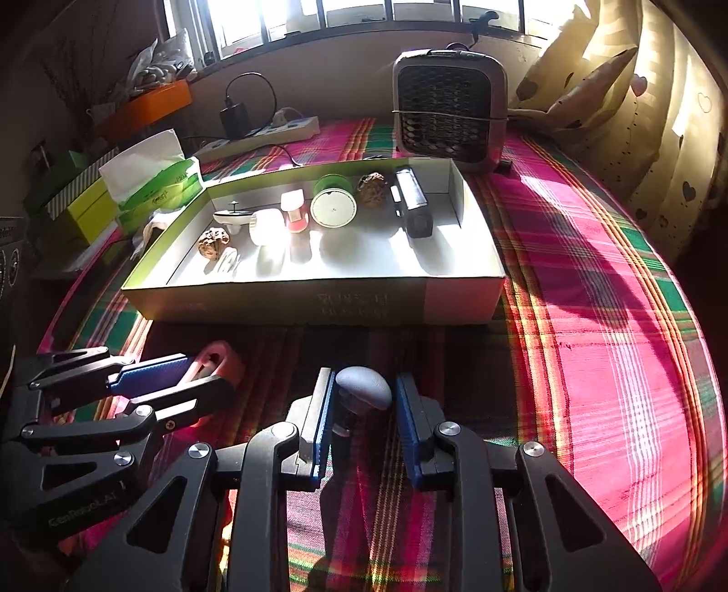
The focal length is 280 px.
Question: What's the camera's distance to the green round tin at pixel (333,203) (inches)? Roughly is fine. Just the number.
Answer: 8

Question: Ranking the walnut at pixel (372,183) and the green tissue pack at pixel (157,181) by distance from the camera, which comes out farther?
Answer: green tissue pack

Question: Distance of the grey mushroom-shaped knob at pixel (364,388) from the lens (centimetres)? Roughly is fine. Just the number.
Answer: 11

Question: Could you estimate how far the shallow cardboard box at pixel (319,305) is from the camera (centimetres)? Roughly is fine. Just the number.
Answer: 14

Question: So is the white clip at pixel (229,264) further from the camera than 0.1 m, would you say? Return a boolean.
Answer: True

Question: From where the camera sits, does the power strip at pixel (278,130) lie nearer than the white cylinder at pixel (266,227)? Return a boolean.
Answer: False

